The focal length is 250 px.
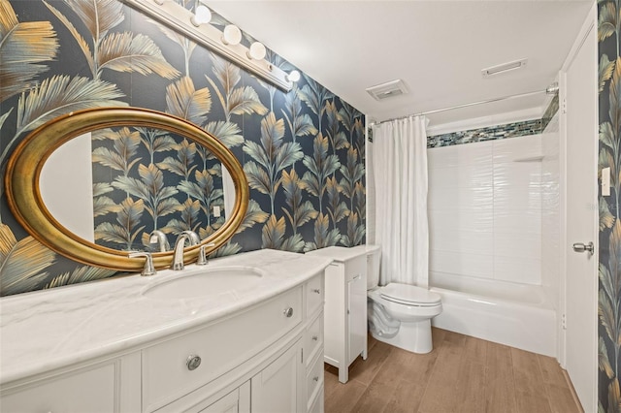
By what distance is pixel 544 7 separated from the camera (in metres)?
1.30

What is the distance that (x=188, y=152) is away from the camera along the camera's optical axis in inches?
47.7

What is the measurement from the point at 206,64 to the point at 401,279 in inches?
96.7

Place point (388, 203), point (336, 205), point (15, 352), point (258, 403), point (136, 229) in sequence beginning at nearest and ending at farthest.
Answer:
point (15, 352) → point (258, 403) → point (136, 229) → point (336, 205) → point (388, 203)

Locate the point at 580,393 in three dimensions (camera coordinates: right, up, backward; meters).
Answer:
(1.58, -1.09, -1.48)

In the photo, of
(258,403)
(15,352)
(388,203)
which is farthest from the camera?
(388,203)

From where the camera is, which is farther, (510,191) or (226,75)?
(510,191)

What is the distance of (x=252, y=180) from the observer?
1.51 m

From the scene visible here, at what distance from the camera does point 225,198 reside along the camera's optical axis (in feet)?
4.47

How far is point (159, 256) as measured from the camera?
42.0 inches

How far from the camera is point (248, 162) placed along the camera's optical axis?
1485mm

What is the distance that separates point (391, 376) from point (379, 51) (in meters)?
2.23

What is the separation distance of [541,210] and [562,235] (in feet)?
3.14

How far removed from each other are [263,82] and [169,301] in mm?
1359

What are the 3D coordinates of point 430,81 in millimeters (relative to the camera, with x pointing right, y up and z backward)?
(975, 1014, -2049)

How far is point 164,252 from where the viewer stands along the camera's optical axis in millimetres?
1082

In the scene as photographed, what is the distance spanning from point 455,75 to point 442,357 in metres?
2.20

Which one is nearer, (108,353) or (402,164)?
(108,353)

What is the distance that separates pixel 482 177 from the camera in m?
2.86

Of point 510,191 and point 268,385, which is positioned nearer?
point 268,385

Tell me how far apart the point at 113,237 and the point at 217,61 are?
100cm

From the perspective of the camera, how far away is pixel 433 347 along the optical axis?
211 centimetres

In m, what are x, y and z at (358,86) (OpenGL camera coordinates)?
(0.41, 1.01, -2.13)
